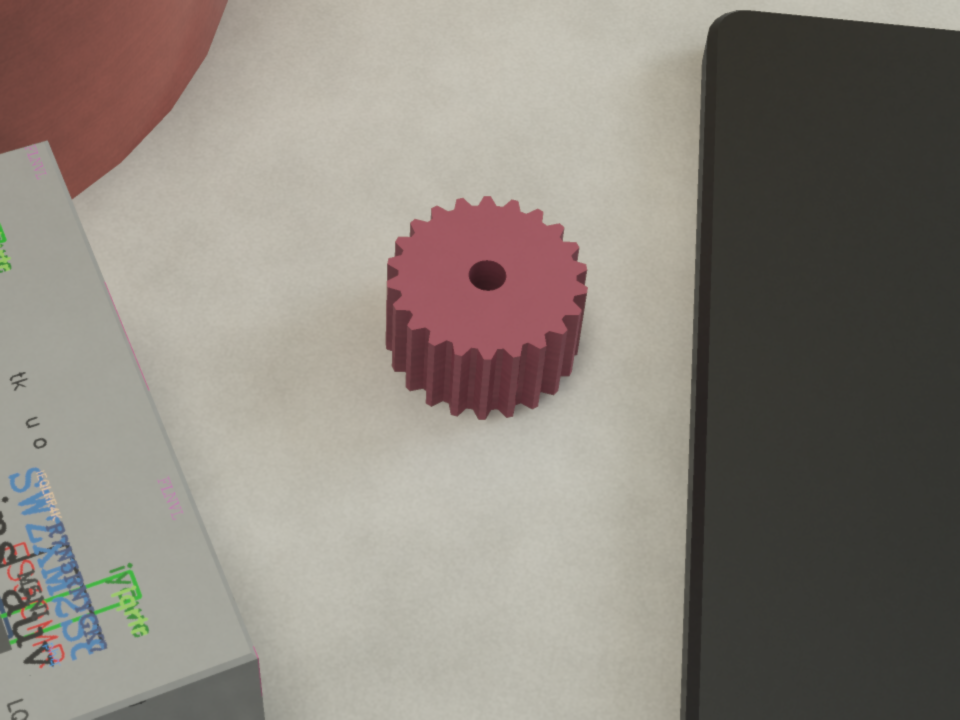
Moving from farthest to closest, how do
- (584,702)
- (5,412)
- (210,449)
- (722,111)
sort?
(722,111), (210,449), (584,702), (5,412)

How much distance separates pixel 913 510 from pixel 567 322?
0.071 metres

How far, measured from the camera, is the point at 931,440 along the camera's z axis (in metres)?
0.366

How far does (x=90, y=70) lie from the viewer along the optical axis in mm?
380

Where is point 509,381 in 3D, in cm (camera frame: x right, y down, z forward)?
(0.5, 0.4, 36.8)

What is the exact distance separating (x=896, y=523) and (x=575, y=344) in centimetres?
6.8

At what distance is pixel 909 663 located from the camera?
0.341 metres

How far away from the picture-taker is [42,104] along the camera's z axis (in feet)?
1.227

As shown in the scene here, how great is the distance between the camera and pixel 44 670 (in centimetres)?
27.8

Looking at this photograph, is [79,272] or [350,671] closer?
[79,272]

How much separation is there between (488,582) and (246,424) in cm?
5.6

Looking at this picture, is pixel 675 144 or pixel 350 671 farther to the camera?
pixel 675 144

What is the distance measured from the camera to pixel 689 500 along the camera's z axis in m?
0.364

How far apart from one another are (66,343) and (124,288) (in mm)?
84

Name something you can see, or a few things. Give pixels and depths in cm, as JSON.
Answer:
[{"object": "gear", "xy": [484, 307], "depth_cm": 36.7}]

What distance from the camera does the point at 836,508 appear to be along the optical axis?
1.172 feet

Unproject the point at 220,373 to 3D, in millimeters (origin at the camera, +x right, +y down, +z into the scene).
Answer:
(-50, 3, 381)

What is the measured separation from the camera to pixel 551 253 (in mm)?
375
